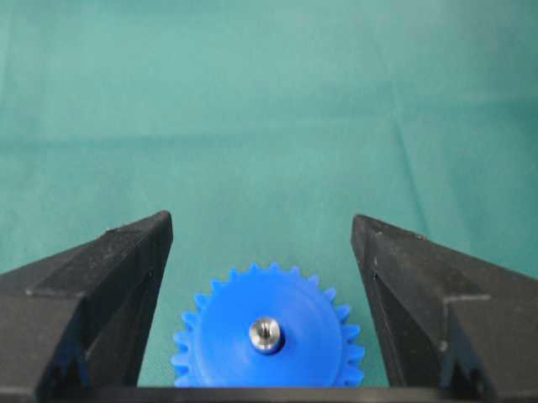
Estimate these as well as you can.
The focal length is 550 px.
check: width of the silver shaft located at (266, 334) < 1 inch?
Yes
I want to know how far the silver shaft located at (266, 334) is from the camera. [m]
0.207 meters
